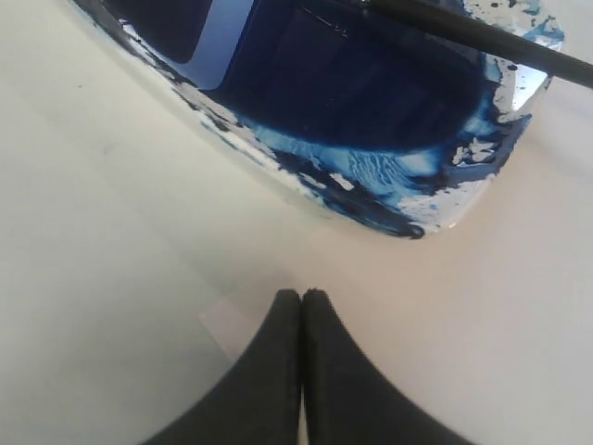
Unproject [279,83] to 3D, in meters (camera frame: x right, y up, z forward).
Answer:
(-0.006, 0.044, 0.172)

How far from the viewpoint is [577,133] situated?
0.842ft

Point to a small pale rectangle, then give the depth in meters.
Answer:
(223, 321), 0.124 meters

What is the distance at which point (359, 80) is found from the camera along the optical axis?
195 millimetres

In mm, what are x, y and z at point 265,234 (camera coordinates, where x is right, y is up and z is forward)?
(-9, -10, 144)

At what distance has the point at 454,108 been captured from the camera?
0.211m

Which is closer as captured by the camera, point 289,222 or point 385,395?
point 385,395

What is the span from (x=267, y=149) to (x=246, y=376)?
82mm

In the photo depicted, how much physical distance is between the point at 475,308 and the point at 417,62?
0.119 metres

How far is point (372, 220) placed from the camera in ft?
0.425

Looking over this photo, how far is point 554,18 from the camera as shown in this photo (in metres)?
0.254

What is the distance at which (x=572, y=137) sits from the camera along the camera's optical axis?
25.2 cm

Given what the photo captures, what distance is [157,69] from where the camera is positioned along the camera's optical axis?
5.46 inches

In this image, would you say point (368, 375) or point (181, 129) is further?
point (181, 129)

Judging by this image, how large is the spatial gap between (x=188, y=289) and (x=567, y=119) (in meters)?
0.239

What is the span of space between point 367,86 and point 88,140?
11.4cm

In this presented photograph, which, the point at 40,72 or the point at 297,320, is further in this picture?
the point at 40,72

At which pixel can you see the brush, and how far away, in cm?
[482, 38], 21.2 cm

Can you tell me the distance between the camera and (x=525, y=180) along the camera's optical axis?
215 millimetres
